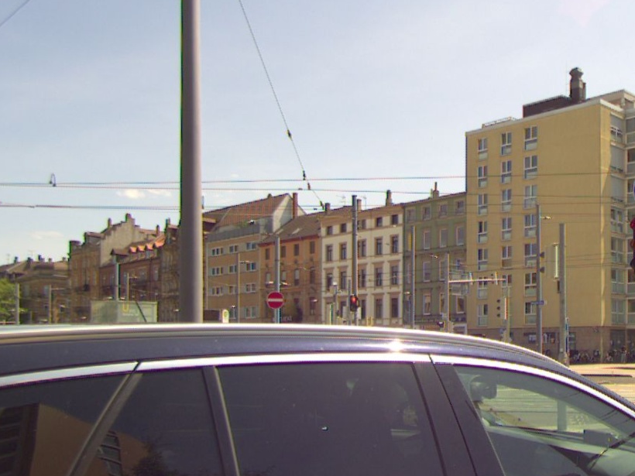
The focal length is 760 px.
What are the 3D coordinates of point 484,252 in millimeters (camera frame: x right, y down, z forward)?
(16787, 1298, 75440)

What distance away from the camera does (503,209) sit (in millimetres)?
74114

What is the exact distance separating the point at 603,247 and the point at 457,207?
1733 centimetres

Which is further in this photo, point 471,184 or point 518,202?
point 471,184

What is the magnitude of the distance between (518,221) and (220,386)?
2886 inches

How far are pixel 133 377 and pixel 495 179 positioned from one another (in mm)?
75695

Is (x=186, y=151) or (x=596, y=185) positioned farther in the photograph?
(x=596, y=185)

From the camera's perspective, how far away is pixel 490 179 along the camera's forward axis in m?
75.8

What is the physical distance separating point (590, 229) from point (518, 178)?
9643 mm

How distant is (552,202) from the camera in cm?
6978

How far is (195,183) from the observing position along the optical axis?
380 inches

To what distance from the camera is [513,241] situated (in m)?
72.8

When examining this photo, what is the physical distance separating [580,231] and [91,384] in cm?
6960

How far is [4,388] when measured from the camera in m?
1.80

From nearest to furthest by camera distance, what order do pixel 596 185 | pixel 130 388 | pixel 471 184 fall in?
1. pixel 130 388
2. pixel 596 185
3. pixel 471 184

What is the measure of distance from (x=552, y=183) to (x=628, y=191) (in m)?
61.8

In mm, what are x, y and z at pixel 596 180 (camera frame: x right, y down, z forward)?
(24931, -5057, 66545)

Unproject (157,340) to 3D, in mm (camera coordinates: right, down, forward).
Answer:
(-399, 253, 1991)

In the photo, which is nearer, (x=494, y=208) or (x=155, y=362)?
(x=155, y=362)

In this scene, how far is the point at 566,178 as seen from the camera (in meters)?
68.9

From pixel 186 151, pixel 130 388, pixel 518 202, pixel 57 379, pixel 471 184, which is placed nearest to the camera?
pixel 57 379

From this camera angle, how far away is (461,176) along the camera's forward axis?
78.6m

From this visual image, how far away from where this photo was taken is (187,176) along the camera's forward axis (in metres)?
9.51
